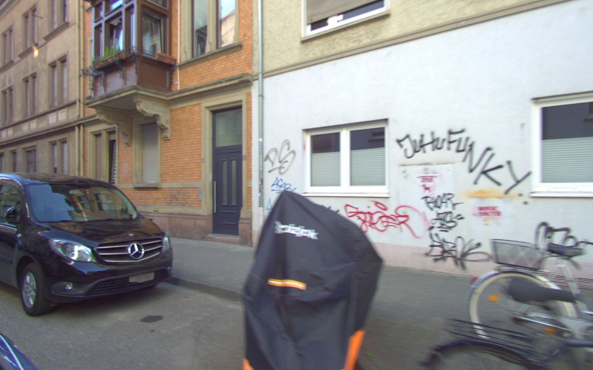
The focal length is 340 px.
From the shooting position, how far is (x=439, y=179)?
18.6 feet

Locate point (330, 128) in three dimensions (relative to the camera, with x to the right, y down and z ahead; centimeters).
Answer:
(67, -111, 689)

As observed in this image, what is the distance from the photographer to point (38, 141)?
598 inches

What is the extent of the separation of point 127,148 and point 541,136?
35.6 feet

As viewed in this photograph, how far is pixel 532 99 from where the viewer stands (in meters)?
4.98

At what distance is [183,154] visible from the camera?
930 cm

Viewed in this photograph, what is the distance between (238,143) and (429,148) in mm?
5705

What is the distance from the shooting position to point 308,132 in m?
7.20

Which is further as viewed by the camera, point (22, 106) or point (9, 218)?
point (22, 106)

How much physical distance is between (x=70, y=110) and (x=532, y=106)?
15.2m

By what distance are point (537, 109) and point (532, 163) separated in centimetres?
75

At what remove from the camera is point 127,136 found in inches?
427

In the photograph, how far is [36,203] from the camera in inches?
211

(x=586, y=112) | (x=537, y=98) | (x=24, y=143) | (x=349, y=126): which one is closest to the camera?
(x=537, y=98)

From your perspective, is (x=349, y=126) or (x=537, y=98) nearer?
(x=537, y=98)

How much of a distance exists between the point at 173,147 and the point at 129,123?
249 cm

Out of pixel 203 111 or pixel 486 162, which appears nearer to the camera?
pixel 486 162

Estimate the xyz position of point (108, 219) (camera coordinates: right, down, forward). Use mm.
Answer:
(-2630, 475, 4629)

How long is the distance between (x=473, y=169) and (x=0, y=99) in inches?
942

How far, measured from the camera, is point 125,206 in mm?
5431

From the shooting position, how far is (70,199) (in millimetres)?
5583

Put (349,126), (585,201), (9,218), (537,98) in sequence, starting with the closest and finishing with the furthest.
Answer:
(9,218)
(585,201)
(537,98)
(349,126)

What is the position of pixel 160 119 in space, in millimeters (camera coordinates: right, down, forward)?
(-3847, -1788, 9397)
